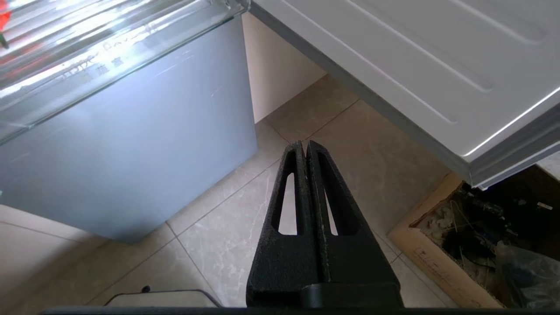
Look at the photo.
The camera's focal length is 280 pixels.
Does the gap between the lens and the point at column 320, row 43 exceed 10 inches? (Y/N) Y
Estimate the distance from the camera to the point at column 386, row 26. 12.5 inches
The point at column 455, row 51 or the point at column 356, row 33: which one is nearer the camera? the point at column 455, row 51
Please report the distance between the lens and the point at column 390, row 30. 12.5 inches
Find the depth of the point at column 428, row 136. 14.9 inches
